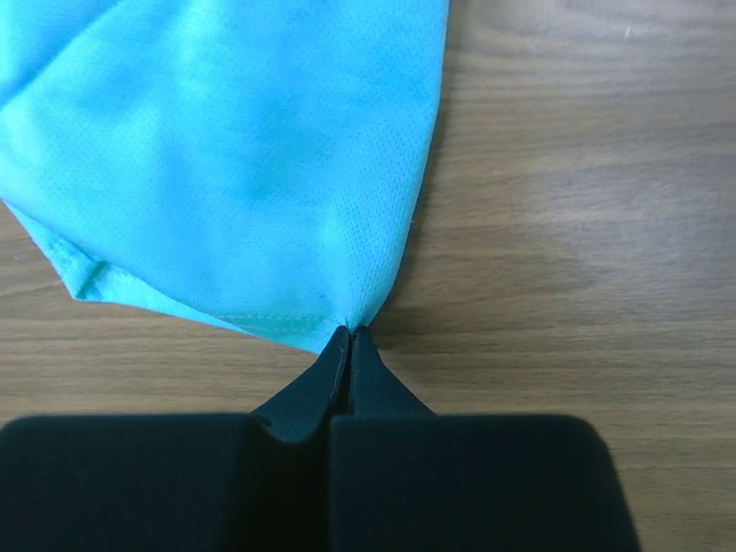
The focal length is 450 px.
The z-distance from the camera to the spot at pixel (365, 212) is 13.8 cm.
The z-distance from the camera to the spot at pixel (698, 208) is 12.1 cm.
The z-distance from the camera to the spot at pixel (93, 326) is 19.5 cm.
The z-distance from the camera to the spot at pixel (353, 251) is 14.2 cm.
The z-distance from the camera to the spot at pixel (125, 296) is 17.6 cm.
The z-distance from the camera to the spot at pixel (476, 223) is 13.8 cm.
